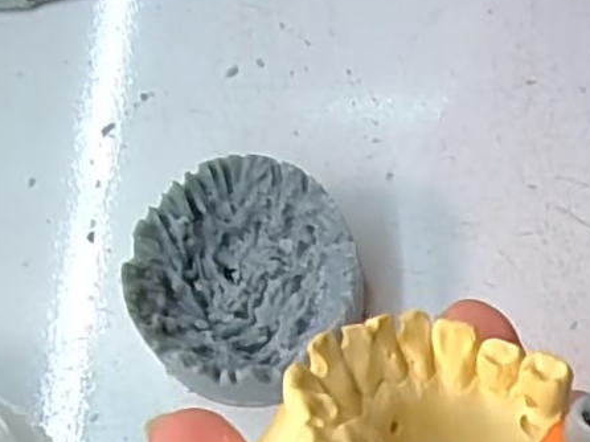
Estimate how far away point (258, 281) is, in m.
0.170
